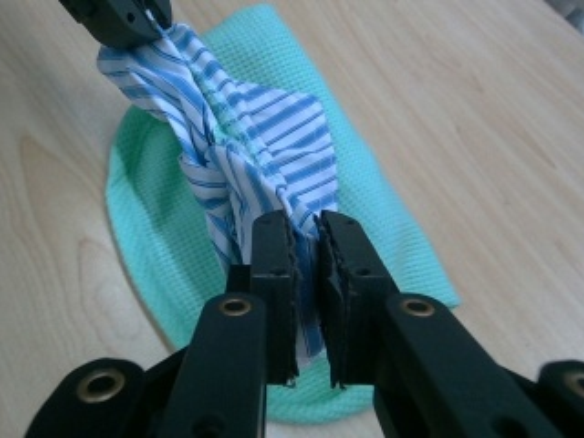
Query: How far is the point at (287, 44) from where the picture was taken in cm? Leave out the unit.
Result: 18.6
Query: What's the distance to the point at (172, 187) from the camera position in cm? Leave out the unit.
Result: 17.4
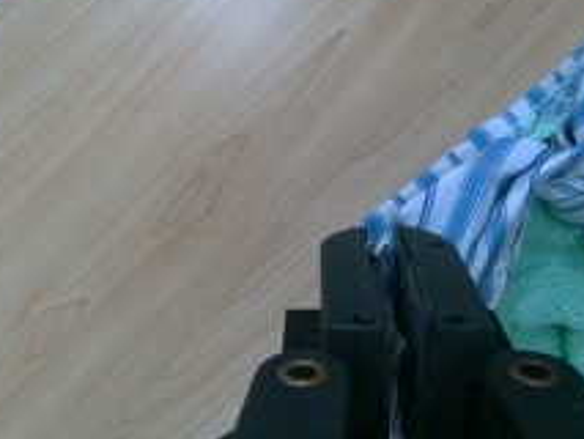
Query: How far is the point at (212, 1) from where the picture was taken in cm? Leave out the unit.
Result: 31.6
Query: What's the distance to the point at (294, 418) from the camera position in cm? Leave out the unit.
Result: 6.2
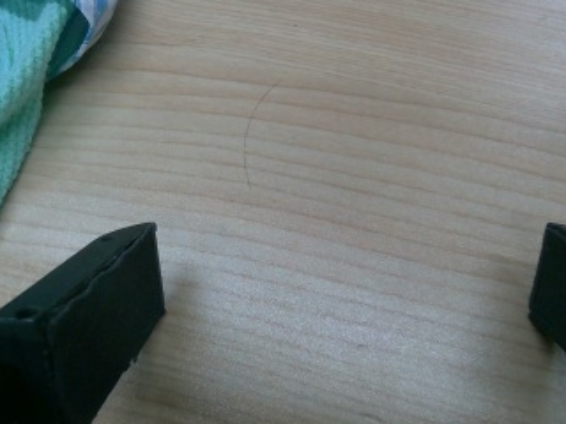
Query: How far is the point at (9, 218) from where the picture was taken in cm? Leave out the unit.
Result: 11.4
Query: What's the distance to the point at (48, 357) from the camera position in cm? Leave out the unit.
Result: 5.5
